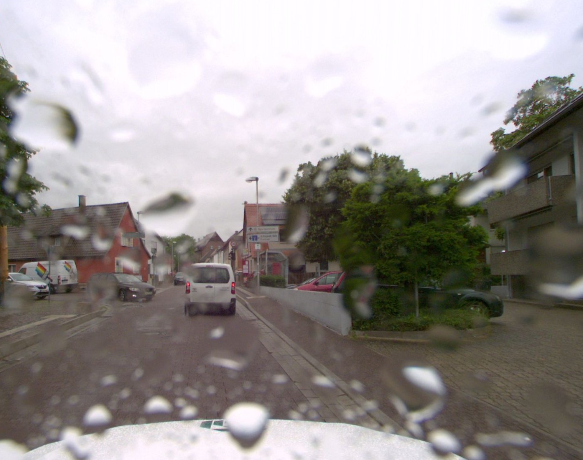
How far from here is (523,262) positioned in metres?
20.2

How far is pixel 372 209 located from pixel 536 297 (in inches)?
690

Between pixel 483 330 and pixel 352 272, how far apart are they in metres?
2.97

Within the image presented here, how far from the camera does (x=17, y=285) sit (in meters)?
19.7

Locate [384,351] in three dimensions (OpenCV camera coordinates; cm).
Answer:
(155, 211, 714)

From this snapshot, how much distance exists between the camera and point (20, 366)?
5845 mm

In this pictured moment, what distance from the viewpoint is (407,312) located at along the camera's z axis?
30.9 feet

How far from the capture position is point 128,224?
35.8m

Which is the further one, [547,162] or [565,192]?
[547,162]

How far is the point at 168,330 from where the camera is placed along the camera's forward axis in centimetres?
927

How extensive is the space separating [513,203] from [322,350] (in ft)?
56.9

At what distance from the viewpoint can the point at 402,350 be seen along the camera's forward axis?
7.25 m

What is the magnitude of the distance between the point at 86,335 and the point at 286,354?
5.23 m

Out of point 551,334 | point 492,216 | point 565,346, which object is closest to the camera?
point 565,346

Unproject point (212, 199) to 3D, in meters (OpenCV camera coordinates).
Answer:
(-4.29, -1.59, 20.94)

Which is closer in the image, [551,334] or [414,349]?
[414,349]

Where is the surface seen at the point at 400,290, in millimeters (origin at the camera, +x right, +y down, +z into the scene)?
(2335, 1356, 9272)

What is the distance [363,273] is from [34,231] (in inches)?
1445

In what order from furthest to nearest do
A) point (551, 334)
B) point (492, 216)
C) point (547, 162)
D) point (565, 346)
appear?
point (492, 216) > point (547, 162) > point (551, 334) > point (565, 346)

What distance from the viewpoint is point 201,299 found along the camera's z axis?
12.7 meters

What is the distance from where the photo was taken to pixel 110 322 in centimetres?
1118

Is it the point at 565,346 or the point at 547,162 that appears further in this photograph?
the point at 547,162

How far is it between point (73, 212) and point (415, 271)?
36342mm
